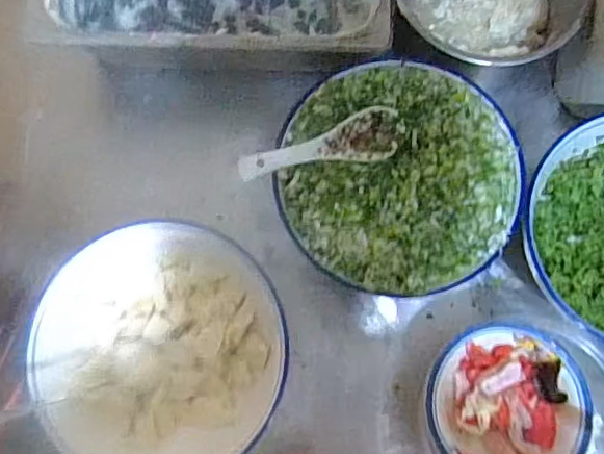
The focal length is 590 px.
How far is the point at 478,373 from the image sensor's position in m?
0.473

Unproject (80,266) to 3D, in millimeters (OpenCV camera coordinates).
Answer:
(-177, 31, 475)

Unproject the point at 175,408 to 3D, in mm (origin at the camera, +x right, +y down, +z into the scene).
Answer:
(-104, 148, 489)

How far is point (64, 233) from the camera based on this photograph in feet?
1.898

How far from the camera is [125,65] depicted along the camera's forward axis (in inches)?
23.73

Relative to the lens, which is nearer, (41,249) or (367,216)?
(367,216)

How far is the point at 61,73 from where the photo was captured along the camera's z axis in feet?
1.981

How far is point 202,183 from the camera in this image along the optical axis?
58.0 cm

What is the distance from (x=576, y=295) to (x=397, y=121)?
20.6 cm

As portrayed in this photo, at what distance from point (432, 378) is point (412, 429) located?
91 mm

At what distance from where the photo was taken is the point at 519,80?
59.7 centimetres

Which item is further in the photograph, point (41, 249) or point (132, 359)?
point (41, 249)

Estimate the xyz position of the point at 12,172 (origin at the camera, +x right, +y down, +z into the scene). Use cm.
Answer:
(-28.7, -5.5, 58.9)

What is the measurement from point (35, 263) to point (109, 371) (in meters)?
0.162

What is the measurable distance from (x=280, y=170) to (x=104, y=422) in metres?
0.247

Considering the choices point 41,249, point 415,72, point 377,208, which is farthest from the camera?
point 41,249

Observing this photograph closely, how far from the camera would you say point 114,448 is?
18.64 inches

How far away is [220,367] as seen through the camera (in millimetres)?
499

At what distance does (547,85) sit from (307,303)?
0.330 m

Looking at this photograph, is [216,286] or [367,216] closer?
[367,216]

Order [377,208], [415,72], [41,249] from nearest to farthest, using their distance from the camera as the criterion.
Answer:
[377,208]
[415,72]
[41,249]

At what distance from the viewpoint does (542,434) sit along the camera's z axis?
46.0cm

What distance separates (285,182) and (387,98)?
115 millimetres
